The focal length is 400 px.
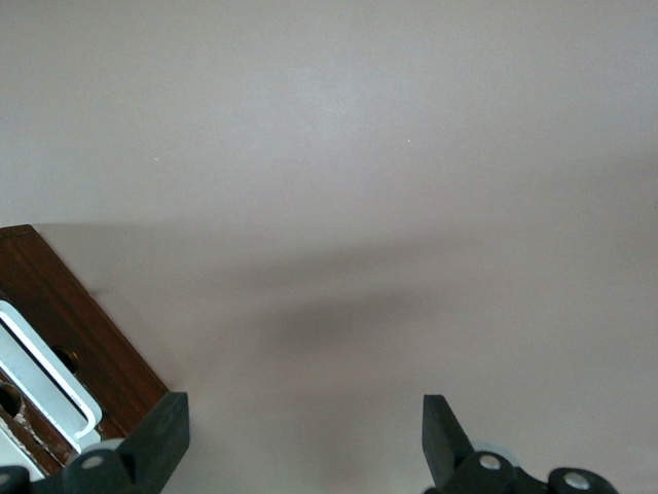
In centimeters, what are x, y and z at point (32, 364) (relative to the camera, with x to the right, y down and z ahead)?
(-30.6, 11.4, 40.5)

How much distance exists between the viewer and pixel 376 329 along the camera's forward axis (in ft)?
1.926

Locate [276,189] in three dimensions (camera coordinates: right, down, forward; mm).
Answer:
(-76, -85, 538)

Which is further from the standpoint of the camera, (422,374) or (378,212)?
(422,374)

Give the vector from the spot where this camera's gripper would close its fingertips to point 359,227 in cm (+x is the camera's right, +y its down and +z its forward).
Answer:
(5.0, -8.7, 38.8)

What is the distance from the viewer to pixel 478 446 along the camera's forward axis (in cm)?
62.8

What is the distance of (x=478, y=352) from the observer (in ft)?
1.958

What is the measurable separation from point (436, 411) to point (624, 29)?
59.2 cm

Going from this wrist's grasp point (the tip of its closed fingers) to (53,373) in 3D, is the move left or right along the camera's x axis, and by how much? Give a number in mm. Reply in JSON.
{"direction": "left", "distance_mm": 275}

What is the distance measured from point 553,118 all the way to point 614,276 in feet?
0.804

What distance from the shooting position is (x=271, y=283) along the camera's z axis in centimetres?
56.9

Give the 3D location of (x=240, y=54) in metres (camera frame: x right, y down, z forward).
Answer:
(-0.116, -0.250, 0.499)

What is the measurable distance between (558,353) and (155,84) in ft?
2.238

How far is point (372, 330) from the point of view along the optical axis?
0.587m

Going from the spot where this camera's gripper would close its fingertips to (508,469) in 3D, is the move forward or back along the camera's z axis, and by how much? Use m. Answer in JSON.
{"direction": "back", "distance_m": 0.065}

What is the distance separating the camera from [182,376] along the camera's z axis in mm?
602

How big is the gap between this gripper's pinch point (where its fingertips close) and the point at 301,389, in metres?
0.473

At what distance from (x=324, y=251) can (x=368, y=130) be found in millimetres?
173

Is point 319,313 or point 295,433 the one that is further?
point 295,433

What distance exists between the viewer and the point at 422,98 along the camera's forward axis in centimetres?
51.2

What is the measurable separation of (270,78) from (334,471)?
1.965 feet

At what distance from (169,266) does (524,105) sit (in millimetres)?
527

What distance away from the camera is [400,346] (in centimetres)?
59.4

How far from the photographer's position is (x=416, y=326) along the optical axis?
23.10 inches

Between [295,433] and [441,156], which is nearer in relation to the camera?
[441,156]
